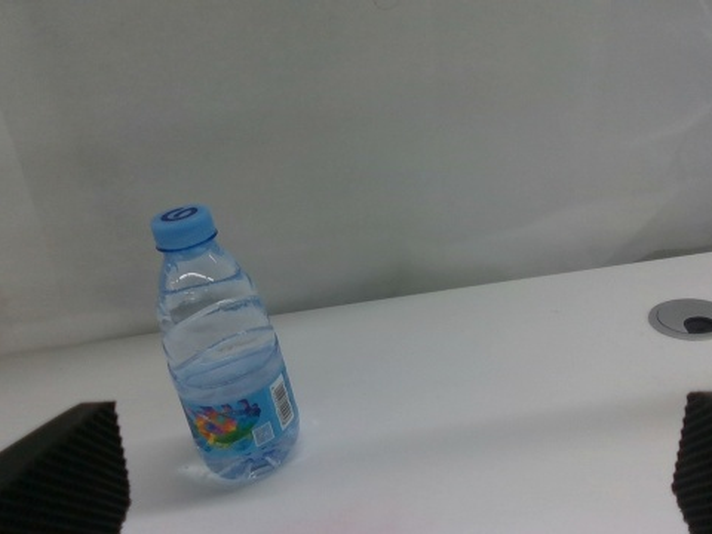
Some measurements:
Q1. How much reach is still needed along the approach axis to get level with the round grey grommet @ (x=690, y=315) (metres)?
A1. That'd be 0.355 metres.

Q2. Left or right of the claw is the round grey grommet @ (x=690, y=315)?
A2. Easy: right.

